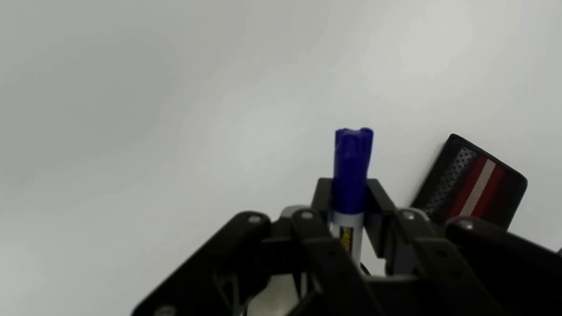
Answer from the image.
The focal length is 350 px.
Prompt: If you measured straight from the pen at (351,171) to pixel (502,215) with a ruler, what would you get? Roughly is fine.
Response: 25 cm.

Prompt: How far is the pen at (351,171) from me, looking through this camera? Roughly is fine.
Response: 15 cm.

Prompt: How far do you reckon pixel (419,141) is from pixel (274,72)? Roughly is fine.
Response: 17 cm.

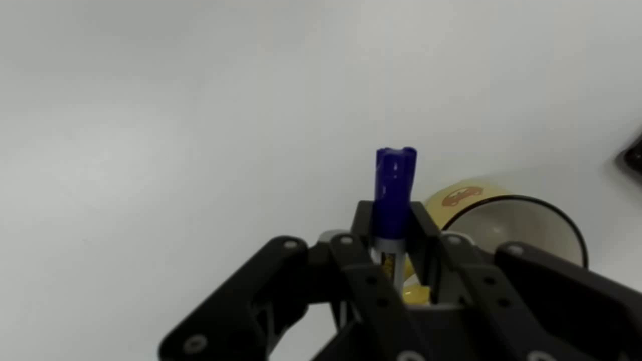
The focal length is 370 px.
Prompt: If you measured straight from pixel (69,163) to the pen at (392,207) with a ruler, what would you get? Roughly is fine.
Response: 32 cm.

Prompt: How far is the pen at (392,207) from me, looking through this camera? Roughly is fine.
Response: 16 cm.

Prompt: How far do you reckon pixel (125,223) is from pixel (582,137)? Roughly is fine.
Response: 40 cm.

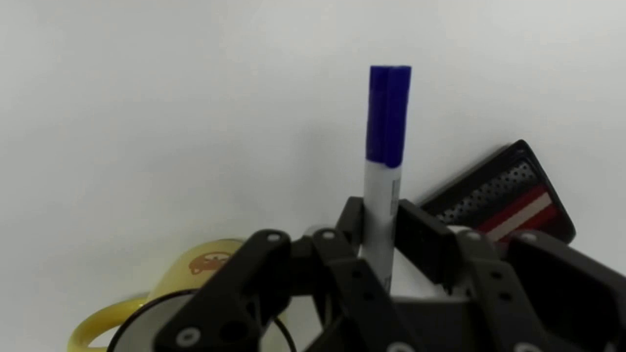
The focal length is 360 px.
Prompt: If you measured straight from the pen at (384,186) to pixel (63,103) with a ruler, what would you get? Roughly is fine.
Response: 21 cm.

Prompt: How far is pixel (40,266) from me, looking through this camera? Roughly is fine.
Response: 24 cm.

Prompt: How far do you reckon pixel (281,76) is from pixel (402,270)? Roughly is fine.
Response: 15 cm.

